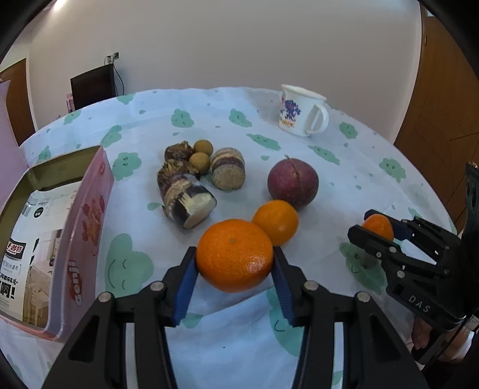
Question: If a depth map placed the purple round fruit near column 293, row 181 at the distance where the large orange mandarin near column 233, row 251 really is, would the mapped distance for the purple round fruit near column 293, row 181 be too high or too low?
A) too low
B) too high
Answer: A)

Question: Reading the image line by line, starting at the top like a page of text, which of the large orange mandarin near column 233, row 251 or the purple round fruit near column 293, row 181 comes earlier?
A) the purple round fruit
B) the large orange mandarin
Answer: A)

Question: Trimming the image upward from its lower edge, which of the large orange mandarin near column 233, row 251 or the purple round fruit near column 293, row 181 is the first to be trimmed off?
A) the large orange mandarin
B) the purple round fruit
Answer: A)

